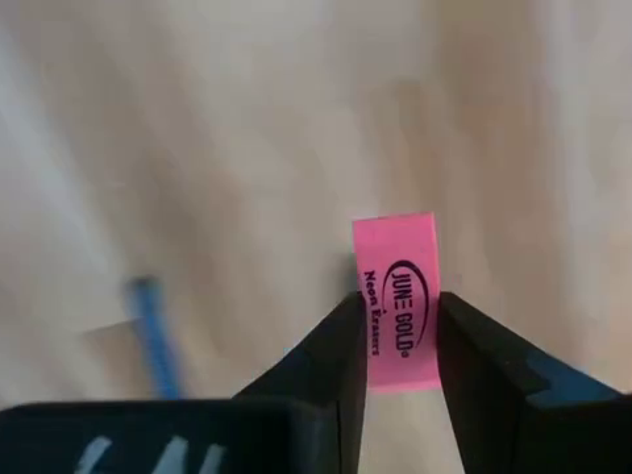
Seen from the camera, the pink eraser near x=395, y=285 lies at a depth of 9 cm.
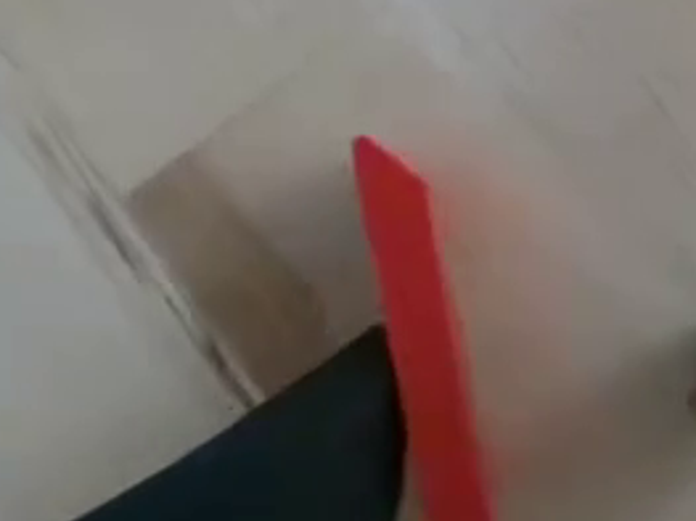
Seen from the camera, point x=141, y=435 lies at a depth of 11 cm.
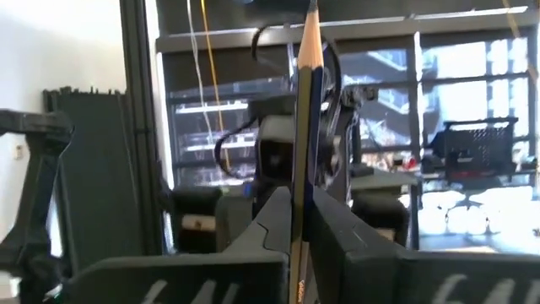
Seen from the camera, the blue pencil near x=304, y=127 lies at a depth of 9 cm.
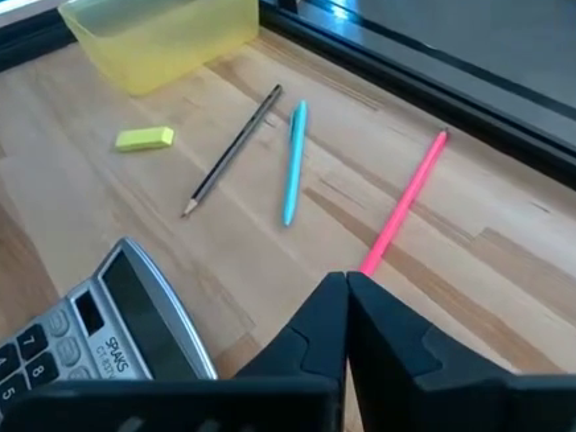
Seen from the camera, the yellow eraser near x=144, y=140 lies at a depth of 38 cm.
